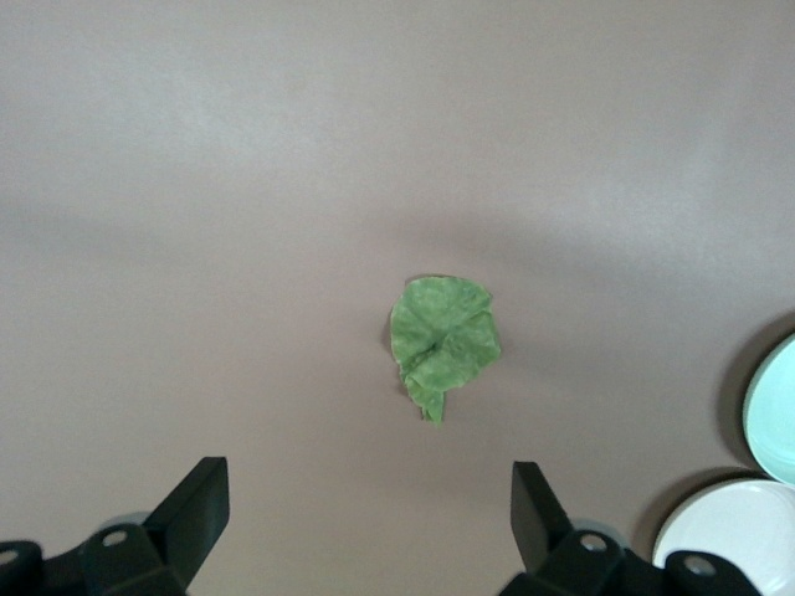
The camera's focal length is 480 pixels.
The gap from the gripper tips to the lettuce is around 12.1 in.
